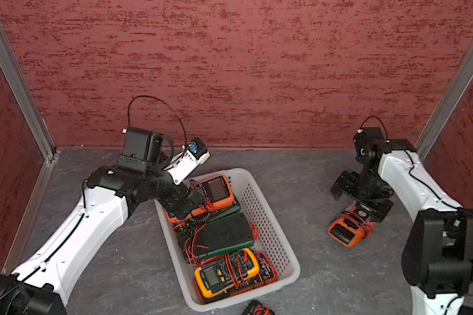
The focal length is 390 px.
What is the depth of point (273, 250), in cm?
94.4
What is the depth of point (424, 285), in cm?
59.9
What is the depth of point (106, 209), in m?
0.557
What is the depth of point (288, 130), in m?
1.211
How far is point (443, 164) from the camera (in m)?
1.125
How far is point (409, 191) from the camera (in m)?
0.661
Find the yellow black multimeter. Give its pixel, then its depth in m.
(217, 274), 0.879 m
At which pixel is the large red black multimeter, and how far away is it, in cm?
(253, 269), 87.7 cm
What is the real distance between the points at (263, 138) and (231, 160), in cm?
13.0
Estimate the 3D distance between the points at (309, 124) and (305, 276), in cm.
47.4
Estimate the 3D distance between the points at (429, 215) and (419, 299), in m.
0.139
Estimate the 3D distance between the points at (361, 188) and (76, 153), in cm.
85.8
